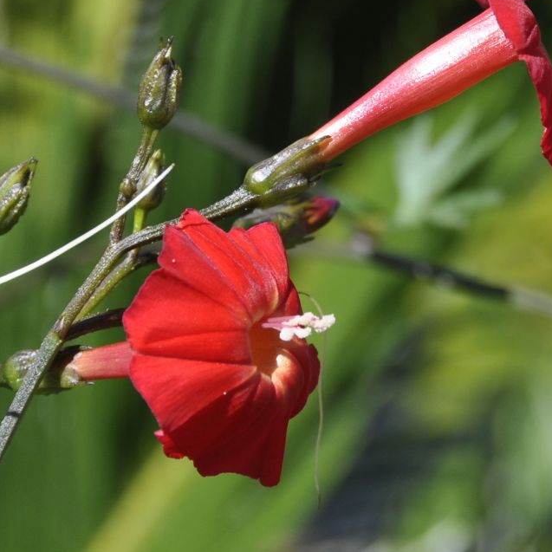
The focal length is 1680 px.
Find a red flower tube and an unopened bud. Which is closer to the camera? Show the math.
Red flower tube: at (217, 349), depth ~ 12.6 cm
Unopened bud: at (294, 219), depth ~ 15.2 cm
Comparison: 12.6 < 15.2
Answer: red flower tube
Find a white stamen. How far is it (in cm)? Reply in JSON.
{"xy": [50, 255], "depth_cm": 13.6}
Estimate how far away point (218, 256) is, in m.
0.126
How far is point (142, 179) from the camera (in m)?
0.143
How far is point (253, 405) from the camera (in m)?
0.129
